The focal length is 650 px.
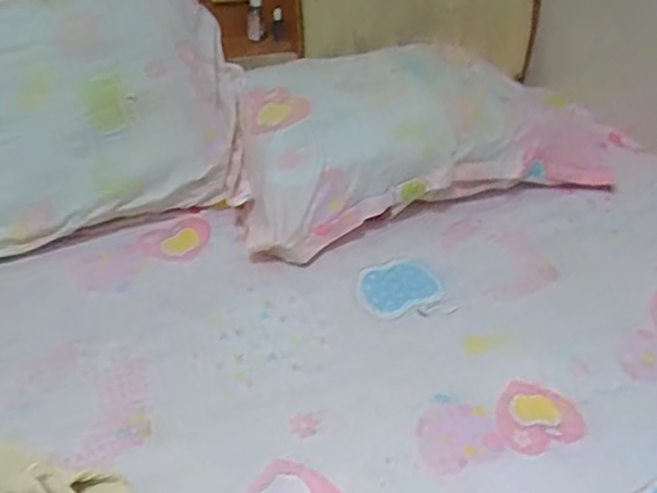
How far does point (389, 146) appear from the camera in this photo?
3.332 feet

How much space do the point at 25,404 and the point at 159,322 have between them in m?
0.178

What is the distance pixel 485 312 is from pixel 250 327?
0.320m

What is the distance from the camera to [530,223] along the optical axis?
1.076m

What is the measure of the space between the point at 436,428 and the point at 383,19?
3.166 ft

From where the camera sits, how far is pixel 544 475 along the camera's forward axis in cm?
70.2

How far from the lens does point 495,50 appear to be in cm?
155.9

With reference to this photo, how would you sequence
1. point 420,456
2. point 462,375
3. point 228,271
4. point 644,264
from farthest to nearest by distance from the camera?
point 644,264
point 228,271
point 462,375
point 420,456

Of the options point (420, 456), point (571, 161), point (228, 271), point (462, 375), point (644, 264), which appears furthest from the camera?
point (571, 161)

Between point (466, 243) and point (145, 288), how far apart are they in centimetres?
47.7

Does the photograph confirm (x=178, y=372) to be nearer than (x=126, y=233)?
Yes

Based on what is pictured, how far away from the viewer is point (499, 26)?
1.534 m

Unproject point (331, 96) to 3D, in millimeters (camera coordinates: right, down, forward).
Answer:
(4, -242, 1058)

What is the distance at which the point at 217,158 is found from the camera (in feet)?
3.430

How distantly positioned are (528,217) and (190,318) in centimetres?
58.9

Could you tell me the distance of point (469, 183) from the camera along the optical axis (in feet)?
3.552

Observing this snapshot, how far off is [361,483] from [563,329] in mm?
380

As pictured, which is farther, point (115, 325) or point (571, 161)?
point (571, 161)

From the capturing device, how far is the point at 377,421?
0.734 meters

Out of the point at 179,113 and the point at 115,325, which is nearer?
the point at 115,325

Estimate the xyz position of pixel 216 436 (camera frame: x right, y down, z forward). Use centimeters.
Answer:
(-12.1, 20.5, 70.7)

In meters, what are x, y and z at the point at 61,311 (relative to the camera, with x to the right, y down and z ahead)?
(-0.337, 0.081, 0.824)

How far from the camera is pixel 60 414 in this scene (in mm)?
705
